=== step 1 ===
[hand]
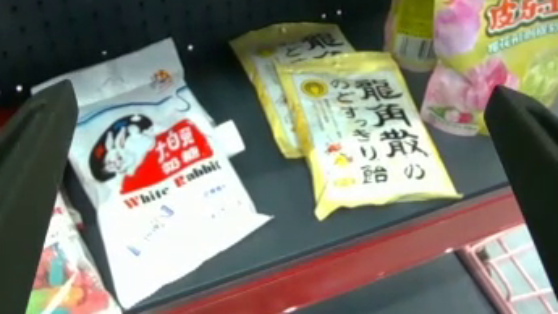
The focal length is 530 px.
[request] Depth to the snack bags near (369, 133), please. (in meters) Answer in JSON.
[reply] {"estimate_m": 0.509}
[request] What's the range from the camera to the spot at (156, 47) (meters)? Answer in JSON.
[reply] {"estimate_m": 0.514}
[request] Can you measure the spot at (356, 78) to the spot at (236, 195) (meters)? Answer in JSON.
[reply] {"estimate_m": 0.194}
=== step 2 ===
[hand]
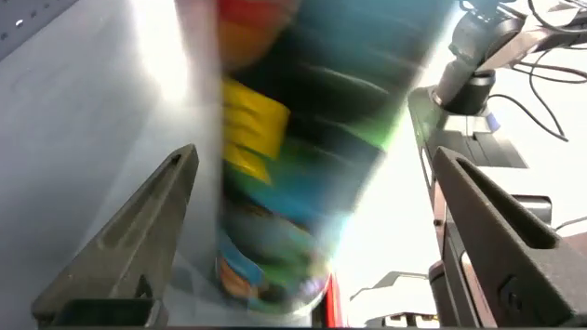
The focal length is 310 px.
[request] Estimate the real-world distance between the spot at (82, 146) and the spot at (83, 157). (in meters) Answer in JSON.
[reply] {"estimate_m": 0.013}
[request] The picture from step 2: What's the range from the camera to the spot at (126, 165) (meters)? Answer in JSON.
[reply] {"estimate_m": 0.228}
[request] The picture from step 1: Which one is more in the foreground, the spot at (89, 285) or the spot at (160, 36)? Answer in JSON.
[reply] {"estimate": "spot at (89, 285)"}
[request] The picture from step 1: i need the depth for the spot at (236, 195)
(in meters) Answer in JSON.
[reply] {"estimate_m": 0.460}
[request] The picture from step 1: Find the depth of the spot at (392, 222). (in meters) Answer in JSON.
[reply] {"estimate_m": 0.478}
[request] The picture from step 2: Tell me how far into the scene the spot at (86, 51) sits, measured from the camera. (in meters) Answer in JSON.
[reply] {"estimate_m": 0.336}
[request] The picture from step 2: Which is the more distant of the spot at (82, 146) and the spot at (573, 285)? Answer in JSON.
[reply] {"estimate": "spot at (82, 146)"}
